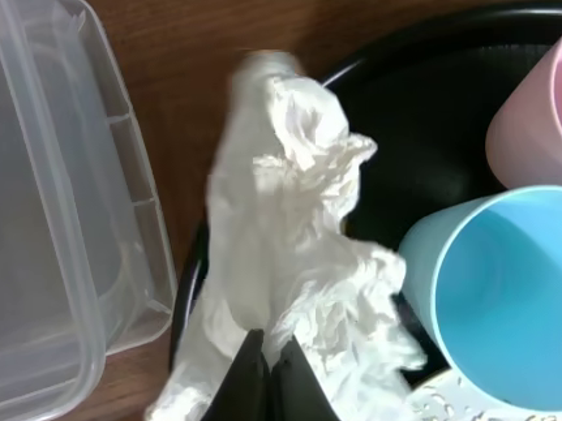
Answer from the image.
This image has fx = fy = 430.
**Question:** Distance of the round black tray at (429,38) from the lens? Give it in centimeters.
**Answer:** ~21.2 cm.

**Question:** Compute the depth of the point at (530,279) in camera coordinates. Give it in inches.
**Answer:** ~7.8 in.

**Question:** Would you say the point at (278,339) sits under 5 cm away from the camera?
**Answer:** No.

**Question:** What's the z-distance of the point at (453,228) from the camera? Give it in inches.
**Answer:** ~5.8 in.

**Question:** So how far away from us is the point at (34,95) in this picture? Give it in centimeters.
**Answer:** ~13.1 cm.

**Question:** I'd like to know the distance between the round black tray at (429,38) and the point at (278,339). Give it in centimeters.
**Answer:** ~18.5 cm.

